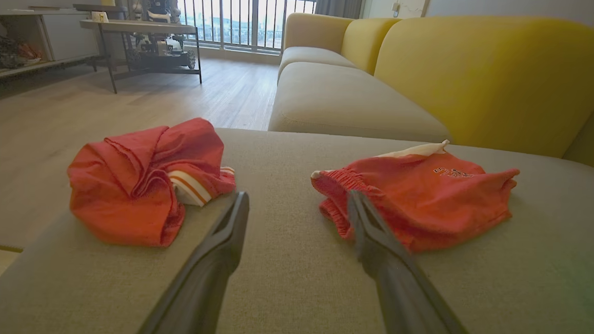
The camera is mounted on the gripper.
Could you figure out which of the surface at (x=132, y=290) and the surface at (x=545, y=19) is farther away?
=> surface at (x=545, y=19)
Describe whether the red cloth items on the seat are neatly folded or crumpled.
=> The red cloth items are crumpled.
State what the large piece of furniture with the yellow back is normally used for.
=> It is a sofa, normally used for sitting or lounging on.
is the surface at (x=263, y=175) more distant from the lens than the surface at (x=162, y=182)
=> yes
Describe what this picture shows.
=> Two crumpled red garments lie on a grey-beige sofa seat in front of a pair of dark gripper fingers, with a yellow sofa back, a small table and a bright window behind.
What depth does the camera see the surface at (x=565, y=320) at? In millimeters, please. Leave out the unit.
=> 223
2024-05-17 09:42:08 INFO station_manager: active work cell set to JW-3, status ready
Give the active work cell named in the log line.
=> JW-3
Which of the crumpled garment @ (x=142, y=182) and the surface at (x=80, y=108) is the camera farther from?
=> surface at (x=80, y=108)
